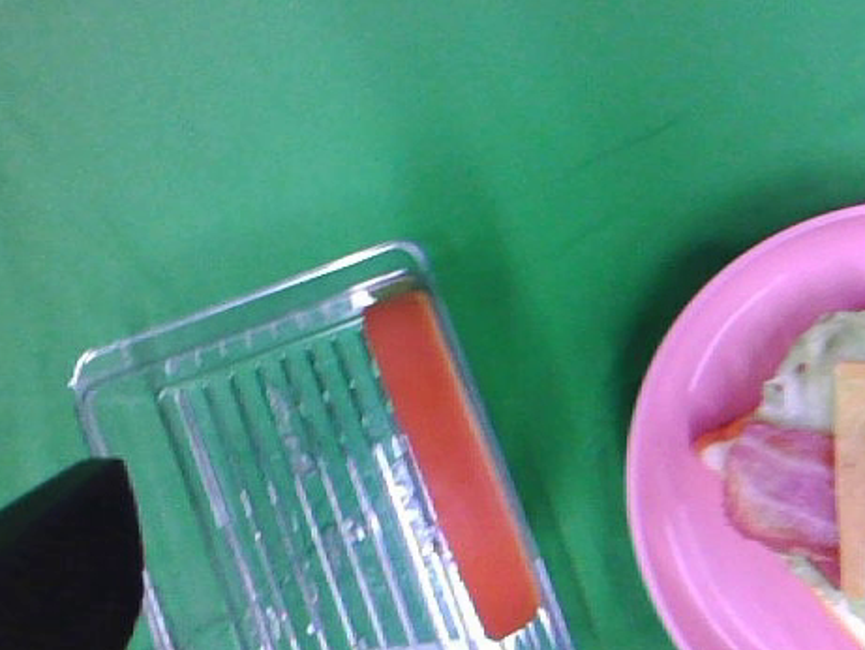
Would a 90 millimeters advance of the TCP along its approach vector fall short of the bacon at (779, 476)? yes
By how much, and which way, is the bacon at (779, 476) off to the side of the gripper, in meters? 0.099 meters to the right
